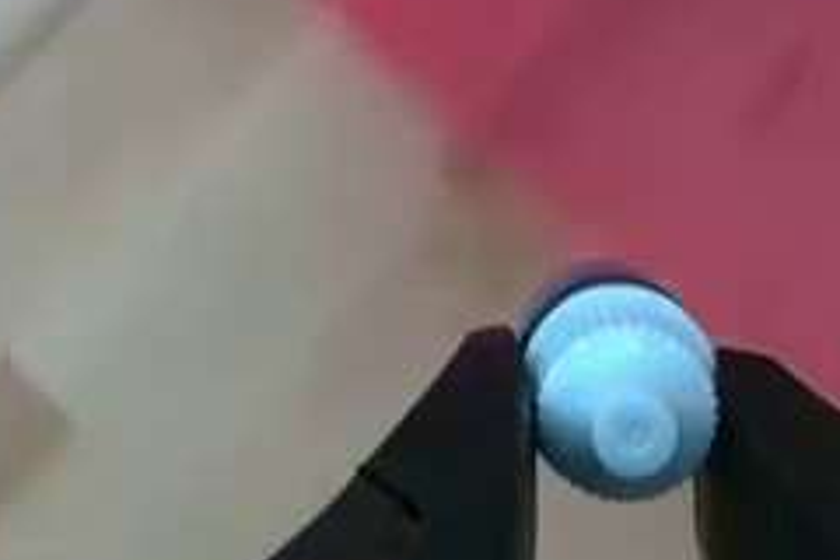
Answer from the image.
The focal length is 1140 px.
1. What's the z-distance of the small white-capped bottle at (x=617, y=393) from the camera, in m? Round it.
0.09 m
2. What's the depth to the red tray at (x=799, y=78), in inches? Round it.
11 in
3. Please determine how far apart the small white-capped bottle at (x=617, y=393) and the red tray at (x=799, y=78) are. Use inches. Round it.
8 in
